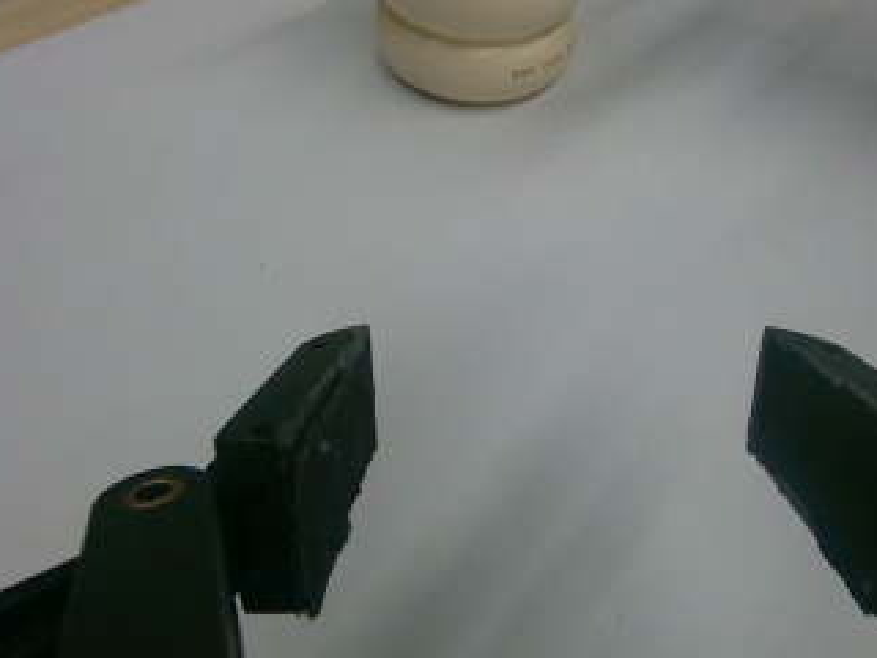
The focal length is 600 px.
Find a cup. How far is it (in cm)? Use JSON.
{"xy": [478, 47], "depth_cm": 27.1}
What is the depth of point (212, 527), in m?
0.062
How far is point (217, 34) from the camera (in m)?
0.315
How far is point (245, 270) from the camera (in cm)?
23.0
